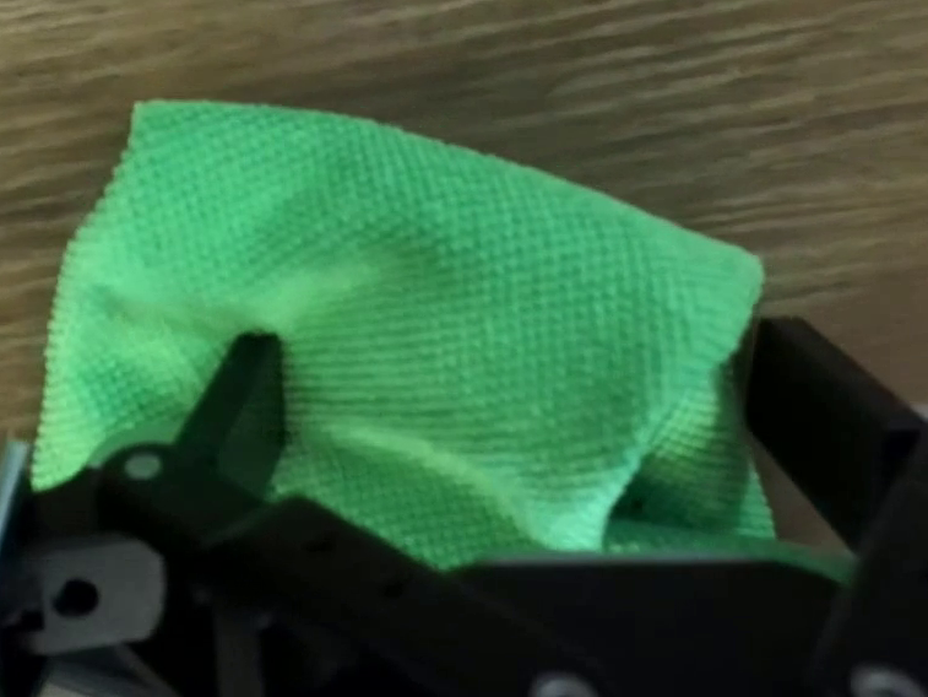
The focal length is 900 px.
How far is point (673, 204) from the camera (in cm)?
15.9
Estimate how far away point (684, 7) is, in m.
0.148
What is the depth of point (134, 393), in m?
0.149
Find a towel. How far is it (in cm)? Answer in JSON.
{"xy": [504, 318], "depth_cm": 13.7}
